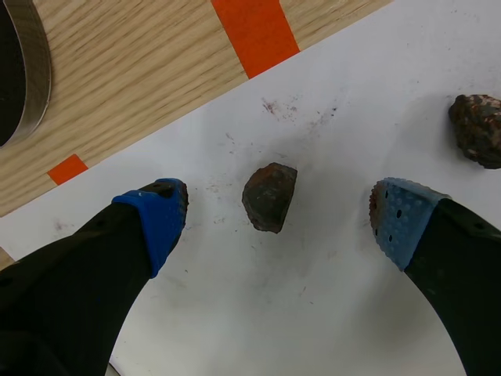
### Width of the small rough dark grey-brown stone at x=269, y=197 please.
18 millimeters

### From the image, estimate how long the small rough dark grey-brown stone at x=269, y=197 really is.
27 millimeters

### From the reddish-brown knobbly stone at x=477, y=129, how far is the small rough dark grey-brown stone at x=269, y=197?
69 millimeters

